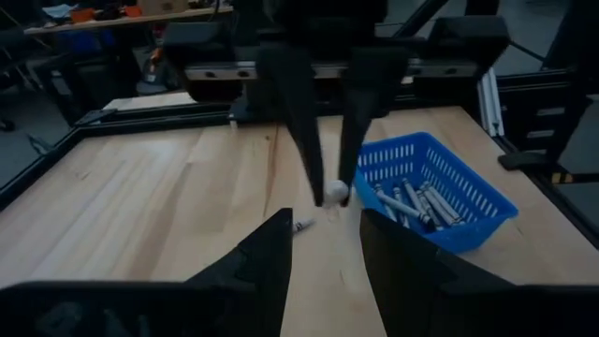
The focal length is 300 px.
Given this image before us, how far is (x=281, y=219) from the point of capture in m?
0.09

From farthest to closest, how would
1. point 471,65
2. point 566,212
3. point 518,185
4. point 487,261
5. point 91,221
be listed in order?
point 91,221
point 518,185
point 566,212
point 487,261
point 471,65

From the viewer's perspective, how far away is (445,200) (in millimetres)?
346

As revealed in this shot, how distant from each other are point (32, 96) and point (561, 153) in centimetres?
459.0

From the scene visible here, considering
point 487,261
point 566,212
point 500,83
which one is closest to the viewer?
point 487,261

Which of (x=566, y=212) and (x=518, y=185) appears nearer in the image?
(x=566, y=212)

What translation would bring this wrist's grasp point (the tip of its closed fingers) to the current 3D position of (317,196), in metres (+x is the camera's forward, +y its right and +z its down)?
(0.037, -0.002, -0.007)

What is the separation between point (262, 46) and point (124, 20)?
9.037 feet

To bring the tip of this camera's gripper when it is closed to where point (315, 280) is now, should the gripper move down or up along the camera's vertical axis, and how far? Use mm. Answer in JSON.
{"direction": "down", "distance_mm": 87}

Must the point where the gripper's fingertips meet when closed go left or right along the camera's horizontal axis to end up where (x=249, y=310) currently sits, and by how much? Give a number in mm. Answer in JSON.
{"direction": "left", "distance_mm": 19}

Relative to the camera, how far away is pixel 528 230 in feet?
1.03

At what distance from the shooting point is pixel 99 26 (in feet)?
7.69

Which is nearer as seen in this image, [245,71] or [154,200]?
[245,71]

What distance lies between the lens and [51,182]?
1.587ft

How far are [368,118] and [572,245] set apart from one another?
0.29m

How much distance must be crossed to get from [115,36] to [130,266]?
297.0 centimetres

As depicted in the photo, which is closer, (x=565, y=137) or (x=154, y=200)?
(x=154, y=200)

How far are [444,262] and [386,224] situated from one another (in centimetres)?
2.5

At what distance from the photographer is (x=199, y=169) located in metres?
0.47

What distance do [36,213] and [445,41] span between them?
0.54 m

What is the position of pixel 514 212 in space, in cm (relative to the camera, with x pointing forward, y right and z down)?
(25.9, 18.4, 3.5)

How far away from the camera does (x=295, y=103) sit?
0.500 ft

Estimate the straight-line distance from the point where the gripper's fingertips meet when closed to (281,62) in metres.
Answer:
0.09

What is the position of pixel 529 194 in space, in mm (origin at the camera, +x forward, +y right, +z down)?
(354, 269, 27)

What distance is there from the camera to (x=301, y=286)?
29.0 centimetres

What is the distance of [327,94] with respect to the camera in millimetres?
193

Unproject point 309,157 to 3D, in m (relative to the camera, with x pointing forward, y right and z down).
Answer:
(0.148, 0.004, -0.007)
